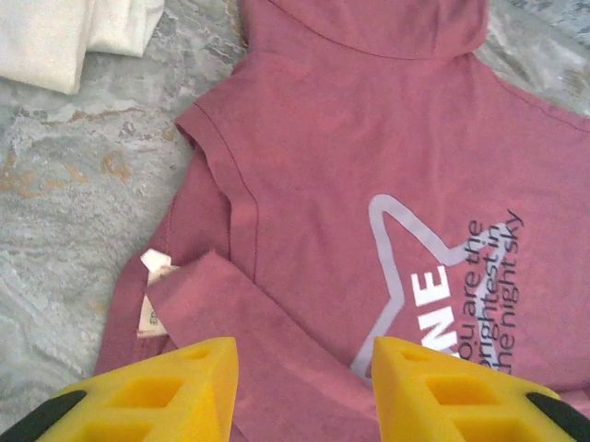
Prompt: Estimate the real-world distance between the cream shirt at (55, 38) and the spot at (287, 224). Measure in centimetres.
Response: About 15 cm, straight-line.

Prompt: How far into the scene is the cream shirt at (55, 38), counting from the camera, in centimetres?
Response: 17 cm or so.

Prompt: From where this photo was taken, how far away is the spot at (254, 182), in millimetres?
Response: Looks like 221 mm.

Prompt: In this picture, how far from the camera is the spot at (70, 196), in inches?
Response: Maybe 7 in.

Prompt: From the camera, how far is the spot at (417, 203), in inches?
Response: Maybe 10 in.

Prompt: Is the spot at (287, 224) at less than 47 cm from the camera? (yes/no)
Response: Yes.

